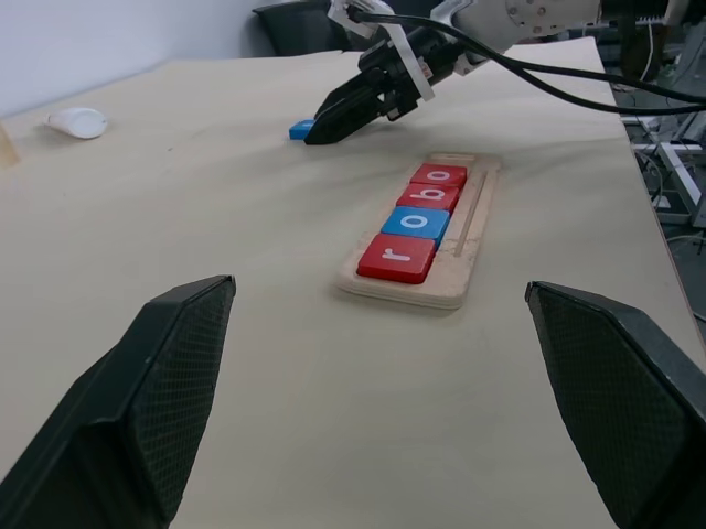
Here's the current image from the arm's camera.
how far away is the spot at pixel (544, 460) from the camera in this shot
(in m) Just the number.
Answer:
0.105
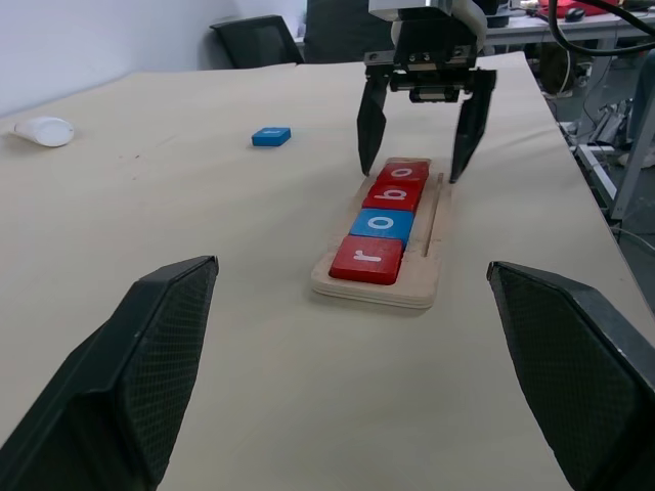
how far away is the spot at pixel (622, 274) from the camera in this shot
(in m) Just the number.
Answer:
0.180
